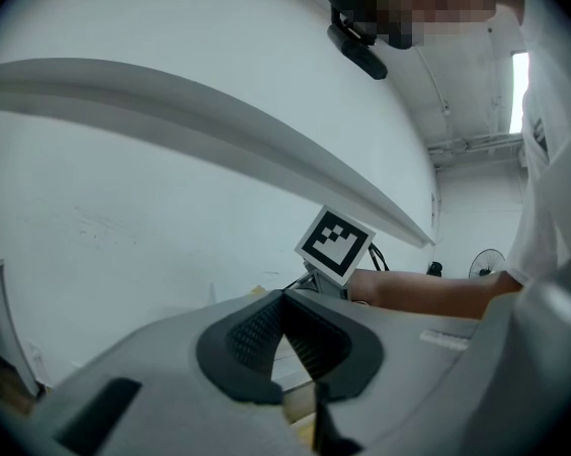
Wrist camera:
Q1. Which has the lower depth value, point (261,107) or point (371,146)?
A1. point (261,107)

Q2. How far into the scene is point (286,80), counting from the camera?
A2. 16.4 in

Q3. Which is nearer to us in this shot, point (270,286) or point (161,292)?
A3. point (161,292)

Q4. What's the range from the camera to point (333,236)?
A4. 6.2 in

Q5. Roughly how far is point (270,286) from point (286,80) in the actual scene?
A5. 31.7 in

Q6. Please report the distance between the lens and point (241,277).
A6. 21.2 in

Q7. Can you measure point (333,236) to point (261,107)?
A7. 17.7 in

